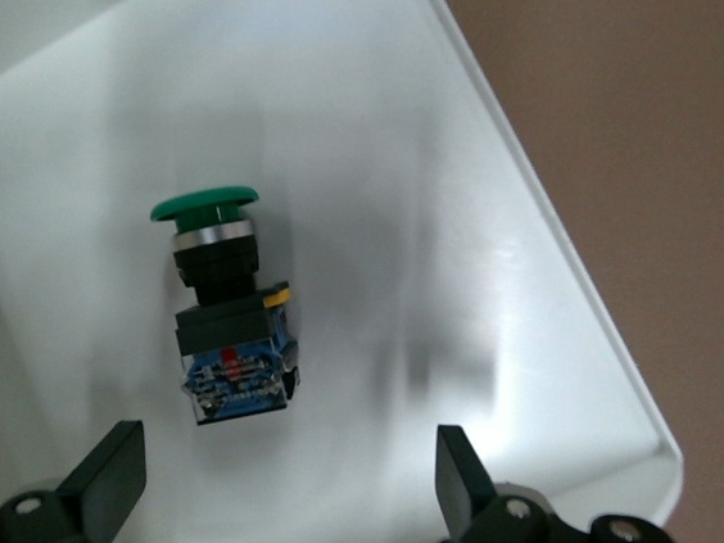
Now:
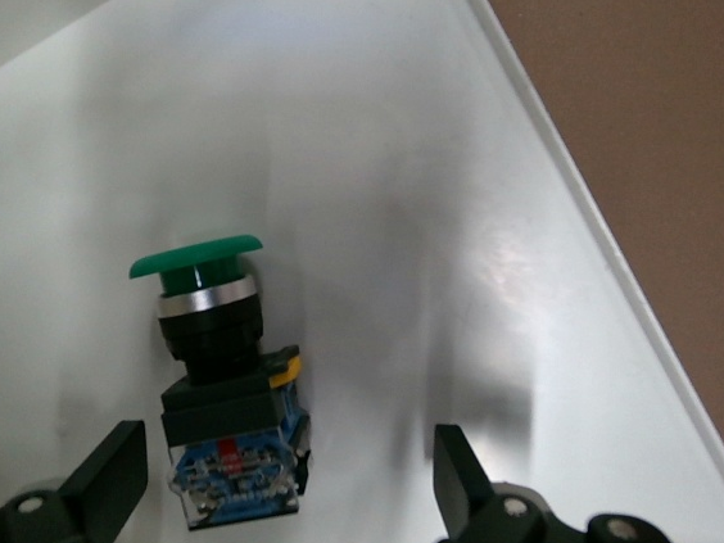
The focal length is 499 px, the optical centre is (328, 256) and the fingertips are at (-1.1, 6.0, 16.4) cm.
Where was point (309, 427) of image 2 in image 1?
[297, 349]
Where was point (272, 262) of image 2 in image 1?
[267, 216]
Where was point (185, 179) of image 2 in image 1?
[194, 145]
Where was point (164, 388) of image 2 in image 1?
[177, 311]
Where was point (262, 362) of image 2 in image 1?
[258, 290]
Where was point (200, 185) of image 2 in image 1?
[207, 150]
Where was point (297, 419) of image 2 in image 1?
[286, 341]
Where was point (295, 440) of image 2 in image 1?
[285, 354]
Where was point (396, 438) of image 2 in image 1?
[375, 367]
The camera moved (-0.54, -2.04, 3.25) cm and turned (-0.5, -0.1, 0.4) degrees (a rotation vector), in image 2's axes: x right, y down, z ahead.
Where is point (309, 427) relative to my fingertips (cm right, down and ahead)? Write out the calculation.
Same point in image 1: (297, 349)
Lens distortion: small
Corrected for the turn = (297, 349) rotated by (0.5, 0.1, -0.4) degrees = (299, 345)
Shift in y = 345 - 427 = -82 px
Pixels from centre = 345 - 256 = 89 px
Depth = (focal length * move down - pixels from centre * move ahead) / shift = (499 * (-2.04) - 89 * 3.25) / (-82) = (-1017.96 - 289.25) / (-82) = -1307.21 / (-82) = 15.9 cm
Right of the camera = (x - centre x) * depth / focal length = (309 - 328) * 15.9 / 499 = -0.6 cm
Down from the camera = (y - centre y) * depth / focal length = (427 - 256) * 15.9 / 499 = 5.4 cm
Offset = (right, down, depth) - fingertips = (-0.6, 5.4, 15.9) - (-1.1, 6.0, 16.4) = (0.5, -0.6, -0.5) cm
Between the fingers? yes
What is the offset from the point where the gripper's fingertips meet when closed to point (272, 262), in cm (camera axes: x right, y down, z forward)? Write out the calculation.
Same point in image 1: (267, 216)
Lens distortion: small
Corrected for the turn = (267, 216) rotated by (0.5, 0.1, -0.4) degrees = (268, 212)
Shift in y = 212 - 262 = -50 px
Pixels from centre = 212 - 256 = -44 px
Depth = (focal length * move down - pixels from centre * move ahead) / shift = (499 * (-2.04) - (-44) * 3.25) / (-50) = (-1017.96 - (-143)) / (-50) = -874.96 / (-50) = 17.5 cm
Right of the camera = (x - centre x) * depth / focal length = (272 - 328) * 17.5 / 499 = -2.0 cm
Down from the camera = (y - centre y) * depth / focal length = (262 - 256) * 17.5 / 499 = 0.2 cm
Offset = (right, down, depth) - fingertips = (-2.0, 0.2, 17.5) - (-1.1, 6.0, 16.4) = (-0.9, -5.8, 1.1) cm
Between the fingers? no
